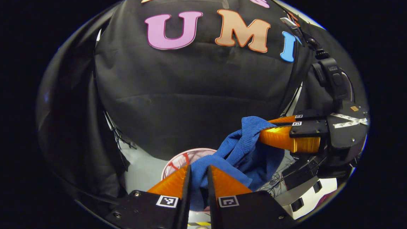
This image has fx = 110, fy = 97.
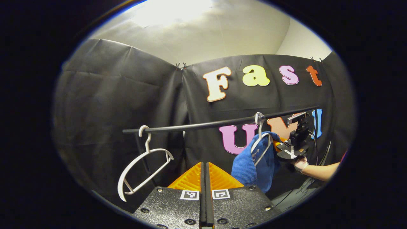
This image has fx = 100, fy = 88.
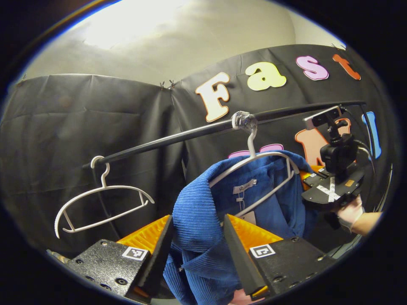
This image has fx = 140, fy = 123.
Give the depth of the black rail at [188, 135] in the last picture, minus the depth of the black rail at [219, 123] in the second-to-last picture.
-3.5 cm.
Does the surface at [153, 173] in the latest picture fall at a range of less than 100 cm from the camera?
Yes.
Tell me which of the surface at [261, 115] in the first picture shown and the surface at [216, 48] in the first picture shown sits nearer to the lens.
The surface at [216, 48] in the first picture shown.
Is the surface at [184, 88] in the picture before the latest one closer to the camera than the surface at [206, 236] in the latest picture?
No.
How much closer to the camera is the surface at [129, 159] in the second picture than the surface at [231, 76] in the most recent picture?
28.1 cm.
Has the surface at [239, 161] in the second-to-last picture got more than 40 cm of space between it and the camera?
No.
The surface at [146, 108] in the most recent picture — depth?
74.7 cm.
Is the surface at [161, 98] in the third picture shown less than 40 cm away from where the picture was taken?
No.
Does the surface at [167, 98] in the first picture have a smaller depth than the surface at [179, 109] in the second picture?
Yes.
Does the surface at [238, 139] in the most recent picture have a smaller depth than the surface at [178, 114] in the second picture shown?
Yes.
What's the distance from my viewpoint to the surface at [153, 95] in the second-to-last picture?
60.9 cm.
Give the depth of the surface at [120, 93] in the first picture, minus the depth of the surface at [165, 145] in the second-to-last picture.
-12.8 cm.
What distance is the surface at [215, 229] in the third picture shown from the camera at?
11.6 cm.
